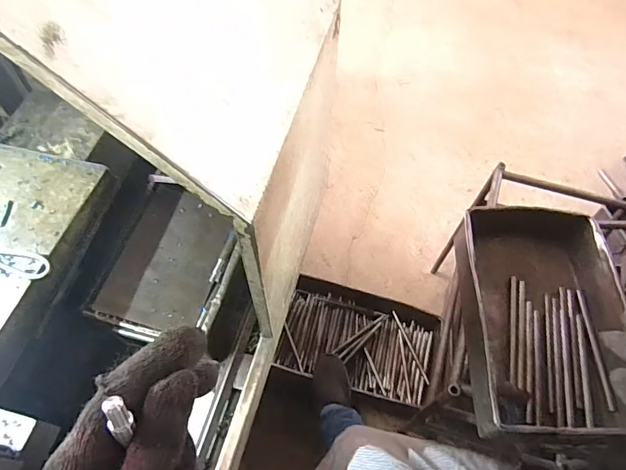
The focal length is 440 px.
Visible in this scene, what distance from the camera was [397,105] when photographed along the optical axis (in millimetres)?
2382

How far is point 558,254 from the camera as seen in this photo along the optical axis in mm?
1023

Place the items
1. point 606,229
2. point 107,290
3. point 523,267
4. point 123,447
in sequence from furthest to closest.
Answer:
1. point 606,229
2. point 523,267
3. point 107,290
4. point 123,447

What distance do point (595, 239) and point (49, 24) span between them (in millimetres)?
1021

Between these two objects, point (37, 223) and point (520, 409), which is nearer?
point (37, 223)

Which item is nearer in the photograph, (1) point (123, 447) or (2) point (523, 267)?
(1) point (123, 447)

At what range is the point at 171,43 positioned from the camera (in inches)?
16.55

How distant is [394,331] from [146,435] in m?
1.328

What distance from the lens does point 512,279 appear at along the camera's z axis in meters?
0.973

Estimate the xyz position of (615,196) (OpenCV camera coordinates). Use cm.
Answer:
(83.4, -10.5, 119.7)

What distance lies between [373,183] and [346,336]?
0.832 m

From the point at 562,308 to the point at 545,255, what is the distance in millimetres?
135

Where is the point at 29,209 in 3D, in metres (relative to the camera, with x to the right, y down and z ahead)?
(-0.454, -0.041, 0.714)

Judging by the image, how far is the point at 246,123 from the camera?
1.494 ft

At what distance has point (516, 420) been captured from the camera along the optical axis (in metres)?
0.810

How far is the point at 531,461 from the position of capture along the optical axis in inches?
42.61

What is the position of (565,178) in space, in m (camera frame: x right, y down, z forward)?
(1.166, -0.260, 2.011)

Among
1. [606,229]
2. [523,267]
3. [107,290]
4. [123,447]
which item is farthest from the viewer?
[606,229]

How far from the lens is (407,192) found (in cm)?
202.8

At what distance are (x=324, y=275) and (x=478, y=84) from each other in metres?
1.556

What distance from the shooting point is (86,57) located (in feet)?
1.134

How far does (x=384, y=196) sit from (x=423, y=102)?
28.15 inches

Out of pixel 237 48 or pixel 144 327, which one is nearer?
pixel 237 48
